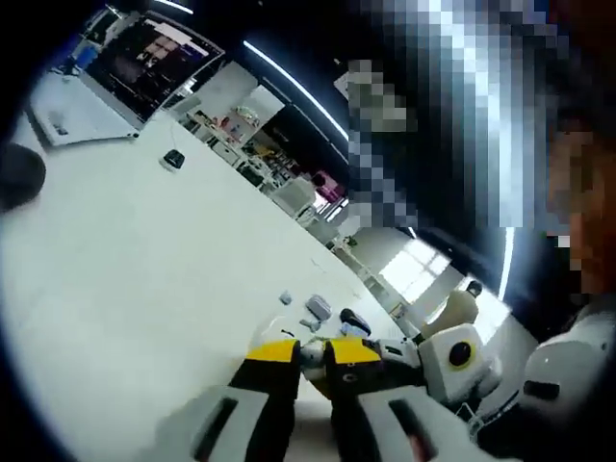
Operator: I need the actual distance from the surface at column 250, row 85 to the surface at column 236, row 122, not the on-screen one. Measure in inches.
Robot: approximately 73.2 in
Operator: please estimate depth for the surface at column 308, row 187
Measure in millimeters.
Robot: approximately 2702 mm
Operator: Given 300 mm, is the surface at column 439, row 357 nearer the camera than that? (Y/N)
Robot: Y
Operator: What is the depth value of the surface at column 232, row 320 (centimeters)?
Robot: approximately 17.6 cm
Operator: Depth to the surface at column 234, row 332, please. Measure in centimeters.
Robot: approximately 16.5 cm
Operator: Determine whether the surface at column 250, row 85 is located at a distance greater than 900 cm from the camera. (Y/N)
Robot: N
